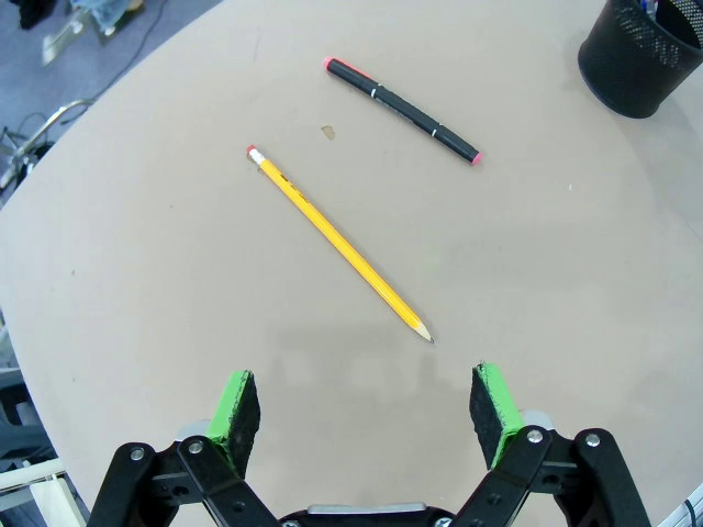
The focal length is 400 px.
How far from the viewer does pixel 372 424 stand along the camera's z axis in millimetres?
241

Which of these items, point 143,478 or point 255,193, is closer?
point 143,478

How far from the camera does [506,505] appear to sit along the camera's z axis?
0.070 m

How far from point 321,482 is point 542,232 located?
0.727 ft

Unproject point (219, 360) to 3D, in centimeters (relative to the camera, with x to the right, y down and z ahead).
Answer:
(-9.1, 6.4, 26.1)

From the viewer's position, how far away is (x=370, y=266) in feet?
0.829

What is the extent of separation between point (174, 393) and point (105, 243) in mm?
137

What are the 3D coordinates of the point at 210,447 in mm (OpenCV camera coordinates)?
(-37, 47, 94)

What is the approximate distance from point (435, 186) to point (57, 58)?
2.385 m

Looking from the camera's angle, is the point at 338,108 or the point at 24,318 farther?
the point at 24,318

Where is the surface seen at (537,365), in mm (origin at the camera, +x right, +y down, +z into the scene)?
(119, 62, 230)

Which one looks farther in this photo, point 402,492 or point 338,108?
point 338,108

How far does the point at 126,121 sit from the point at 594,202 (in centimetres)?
38.2

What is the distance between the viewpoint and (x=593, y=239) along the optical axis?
0.762ft

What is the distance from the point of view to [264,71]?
0.282m

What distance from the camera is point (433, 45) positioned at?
264mm

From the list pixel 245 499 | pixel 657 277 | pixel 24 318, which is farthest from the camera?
pixel 24 318

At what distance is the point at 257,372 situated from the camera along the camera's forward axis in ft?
0.840

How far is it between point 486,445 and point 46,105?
7.539 feet

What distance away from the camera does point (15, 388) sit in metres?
1.184

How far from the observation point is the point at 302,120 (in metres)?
0.272

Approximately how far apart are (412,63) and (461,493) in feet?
0.997

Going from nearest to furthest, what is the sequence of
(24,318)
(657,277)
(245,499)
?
(245,499), (657,277), (24,318)
